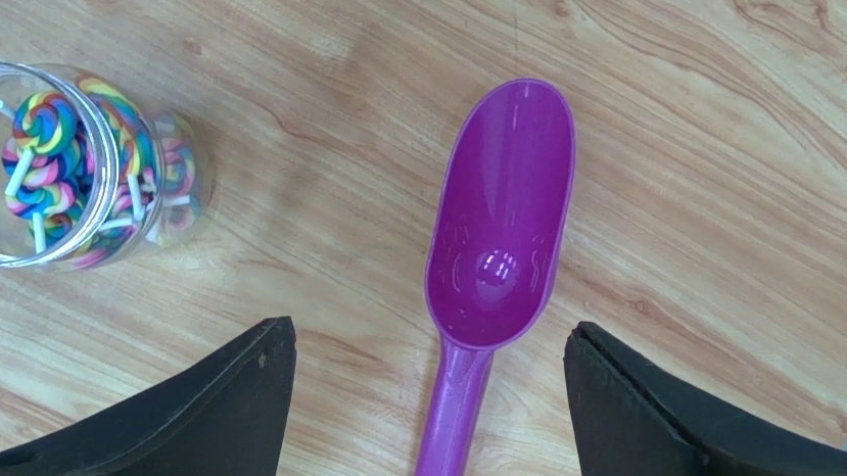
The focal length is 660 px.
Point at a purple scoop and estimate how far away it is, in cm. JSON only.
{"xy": [498, 240], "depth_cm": 31.8}
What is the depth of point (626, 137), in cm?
34.2
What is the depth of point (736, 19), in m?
0.343
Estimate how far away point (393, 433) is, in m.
0.344
